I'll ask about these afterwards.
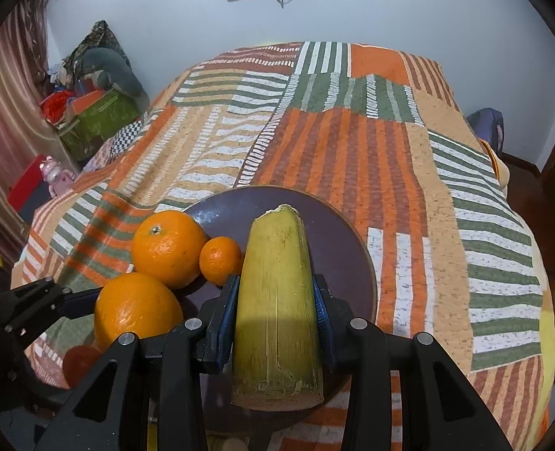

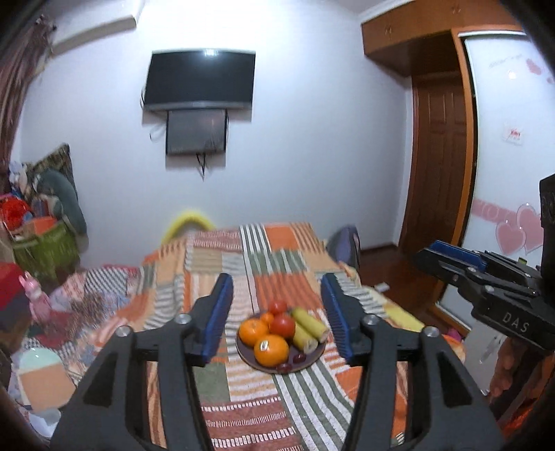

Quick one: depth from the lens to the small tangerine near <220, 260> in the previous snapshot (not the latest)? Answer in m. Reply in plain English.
The small tangerine near <220, 260> in the previous snapshot (not the latest) sits about 0.144 meters away.
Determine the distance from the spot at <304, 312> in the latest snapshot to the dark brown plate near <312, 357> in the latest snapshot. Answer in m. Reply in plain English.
About 0.115 meters.
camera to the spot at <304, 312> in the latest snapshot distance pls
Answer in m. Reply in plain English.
0.451 meters, roughly.
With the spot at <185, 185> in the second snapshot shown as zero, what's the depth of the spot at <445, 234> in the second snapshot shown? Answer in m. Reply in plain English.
0.237 meters, approximately.
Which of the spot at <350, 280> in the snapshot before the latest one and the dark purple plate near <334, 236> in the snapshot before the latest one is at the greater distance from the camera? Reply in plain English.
The dark purple plate near <334, 236> in the snapshot before the latest one is the more distant one.
